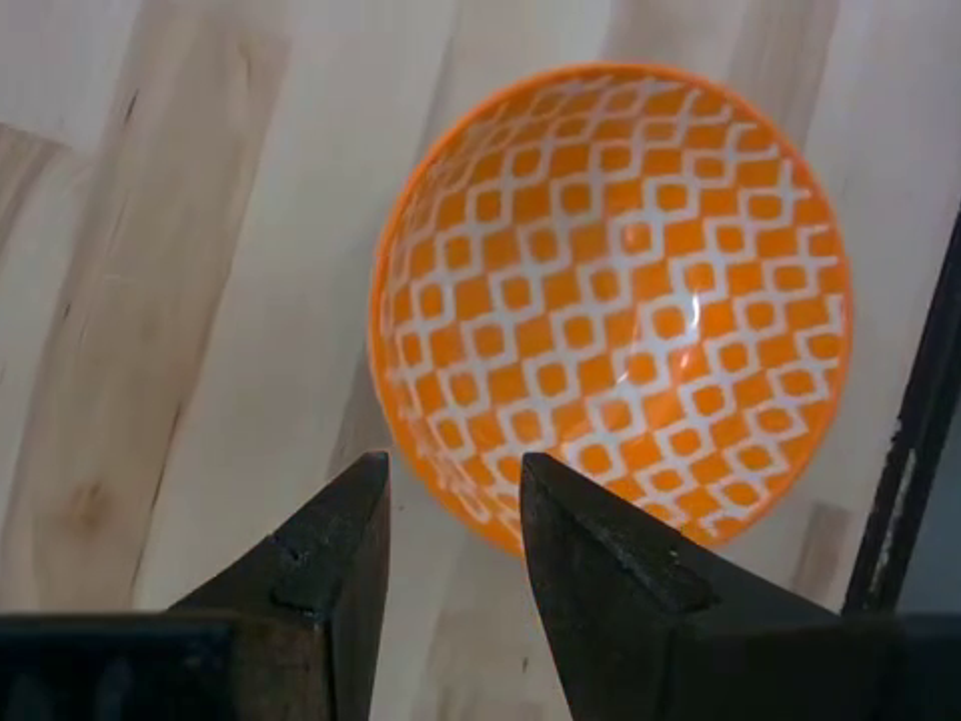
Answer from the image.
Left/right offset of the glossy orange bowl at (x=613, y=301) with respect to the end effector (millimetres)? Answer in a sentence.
The lateral move that lines the hand up with the glossy orange bowl at (x=613, y=301) is 51 millimetres to the right.

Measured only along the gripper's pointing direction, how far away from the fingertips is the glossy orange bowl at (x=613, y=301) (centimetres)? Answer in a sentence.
The forward offset of the glossy orange bowl at (x=613, y=301) from the gripper's fingertips along the approach axis is 8.3 centimetres.

